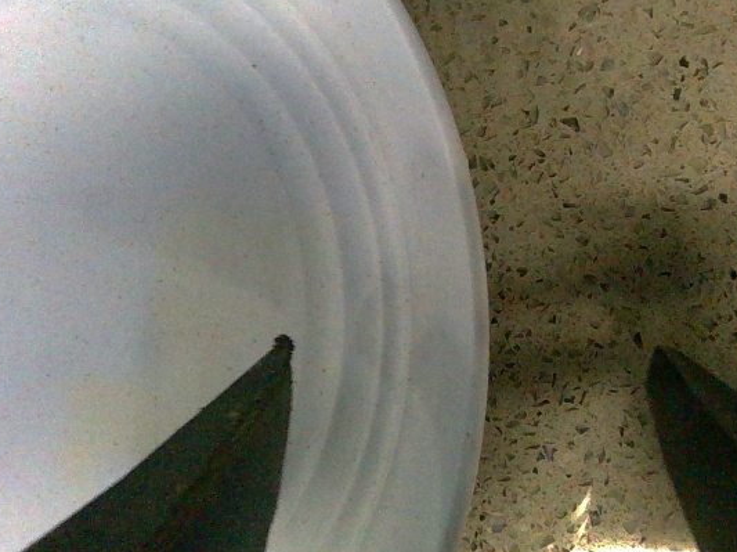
Query: Distance and direction, both horizontal and vertical, from the gripper's aim to the blurred blue plate near (187, 177) in mm?
Result: 59 mm left, 22 mm up
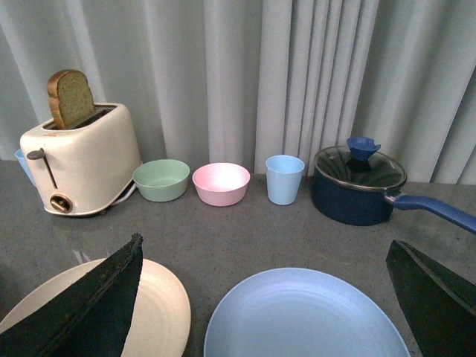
Query: Distance and direction, both horizontal and vertical, from the gripper's aim to the cream plate near (160, 305) in mm?
Result: 111 mm left, 264 mm down
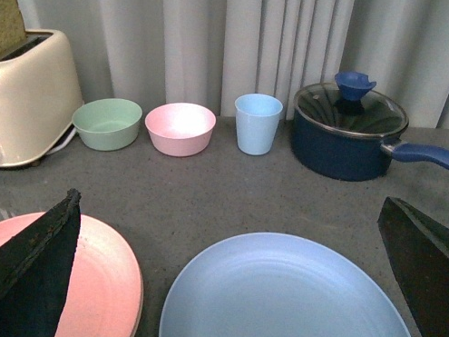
Query: Distance and direction, both horizontal and vertical, from the gripper's aim to the blue plate near (284, 295) in mm?
Result: 82 mm right, 272 mm down
